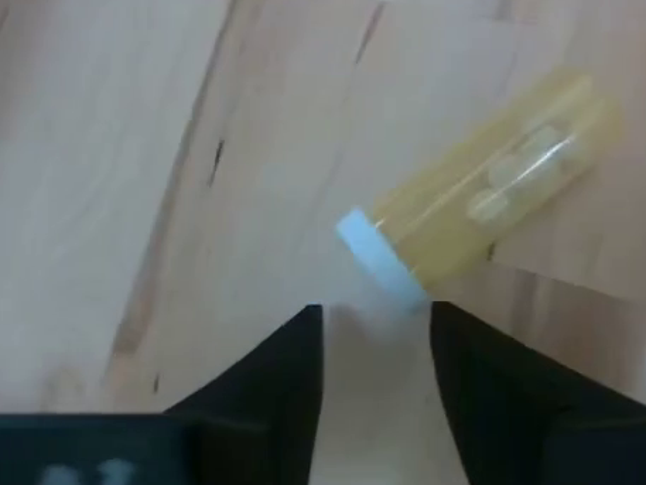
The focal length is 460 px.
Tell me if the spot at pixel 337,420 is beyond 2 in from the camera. Yep
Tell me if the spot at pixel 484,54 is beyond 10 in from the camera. Nope
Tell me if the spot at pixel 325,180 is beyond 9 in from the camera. Nope
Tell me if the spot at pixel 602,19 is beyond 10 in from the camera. Nope
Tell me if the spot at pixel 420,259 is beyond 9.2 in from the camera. Nope
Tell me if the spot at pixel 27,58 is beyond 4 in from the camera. Yep
